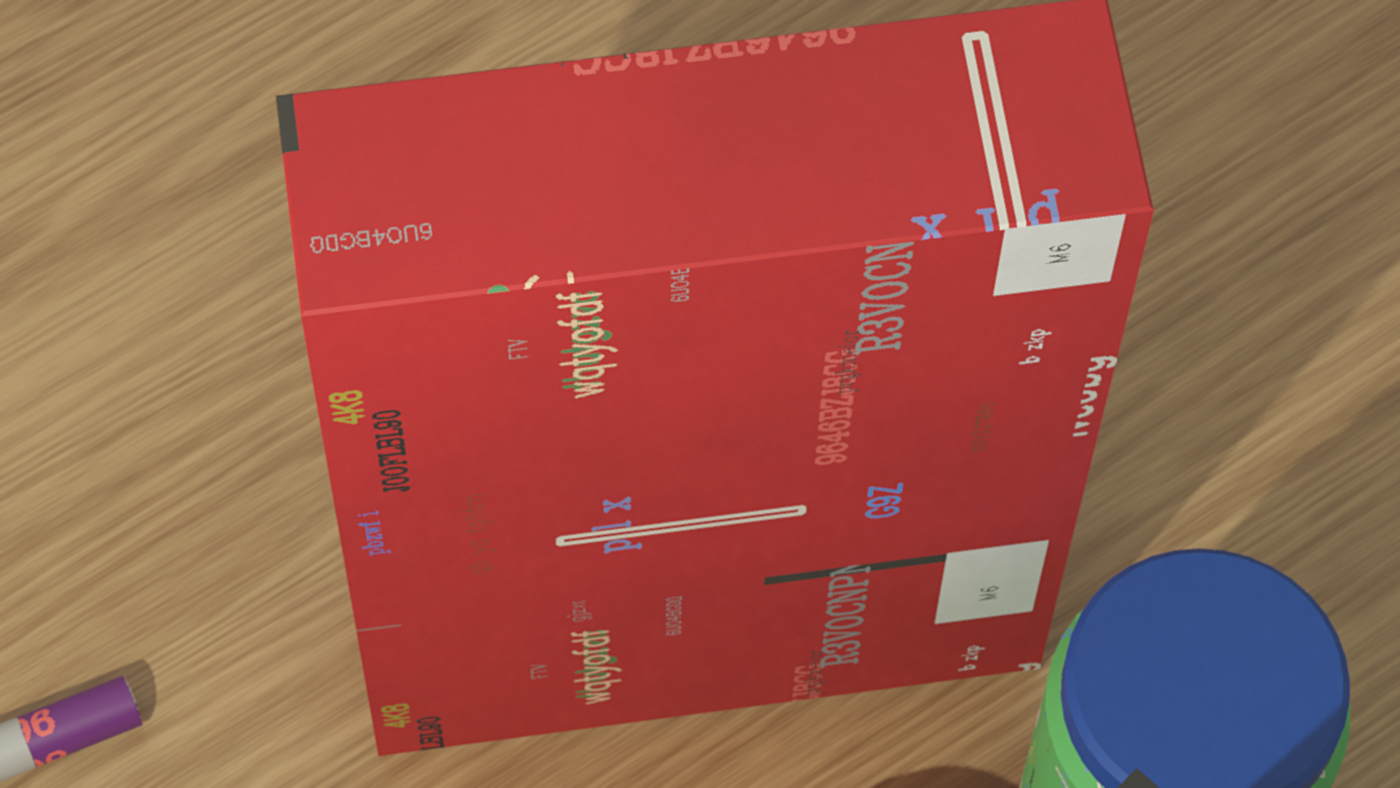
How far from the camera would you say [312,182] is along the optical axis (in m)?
0.826

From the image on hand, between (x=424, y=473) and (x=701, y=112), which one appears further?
(x=424, y=473)

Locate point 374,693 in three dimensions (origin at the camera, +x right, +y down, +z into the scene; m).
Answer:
(-0.083, 0.076, 1.010)

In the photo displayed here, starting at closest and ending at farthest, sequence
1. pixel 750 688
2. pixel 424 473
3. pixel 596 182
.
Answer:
pixel 596 182 → pixel 424 473 → pixel 750 688

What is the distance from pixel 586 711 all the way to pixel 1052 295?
23.9 centimetres

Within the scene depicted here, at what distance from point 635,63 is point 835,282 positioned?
63mm

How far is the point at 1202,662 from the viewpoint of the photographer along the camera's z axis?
954 mm

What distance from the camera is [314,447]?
109.0cm

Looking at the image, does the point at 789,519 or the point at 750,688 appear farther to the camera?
the point at 750,688

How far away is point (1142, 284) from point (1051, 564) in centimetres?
14.3

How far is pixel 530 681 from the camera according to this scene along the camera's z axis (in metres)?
1.018

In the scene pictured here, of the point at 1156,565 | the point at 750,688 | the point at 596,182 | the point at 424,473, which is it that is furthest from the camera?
the point at 750,688

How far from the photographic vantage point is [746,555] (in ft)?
3.159

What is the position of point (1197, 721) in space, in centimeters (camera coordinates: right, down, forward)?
(11.9, 7.8, 94.8)

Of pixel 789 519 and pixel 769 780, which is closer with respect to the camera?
pixel 789 519

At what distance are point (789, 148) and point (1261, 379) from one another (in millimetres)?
308

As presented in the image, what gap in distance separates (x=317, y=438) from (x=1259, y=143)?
0.921 ft

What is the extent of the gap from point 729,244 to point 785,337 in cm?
4.1

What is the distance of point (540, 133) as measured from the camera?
0.831 meters

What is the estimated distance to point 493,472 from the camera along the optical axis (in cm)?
89.7

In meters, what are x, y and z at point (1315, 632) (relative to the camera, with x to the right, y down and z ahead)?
(0.148, 0.057, 0.958)

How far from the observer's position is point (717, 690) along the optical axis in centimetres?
104.3

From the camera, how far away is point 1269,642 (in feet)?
3.138
